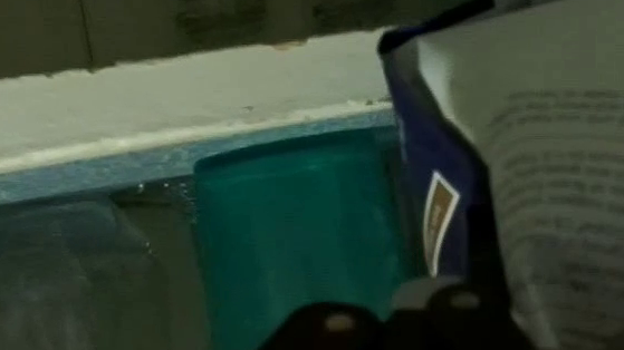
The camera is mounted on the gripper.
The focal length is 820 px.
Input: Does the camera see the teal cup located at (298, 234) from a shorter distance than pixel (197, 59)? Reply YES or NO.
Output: NO.
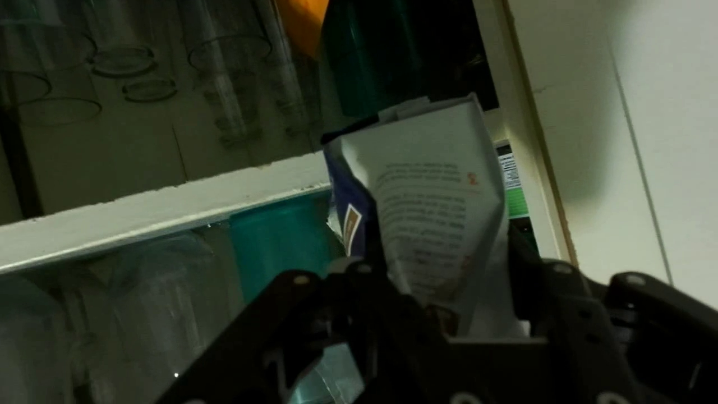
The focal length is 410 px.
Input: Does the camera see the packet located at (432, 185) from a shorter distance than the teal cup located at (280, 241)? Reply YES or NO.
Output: YES.
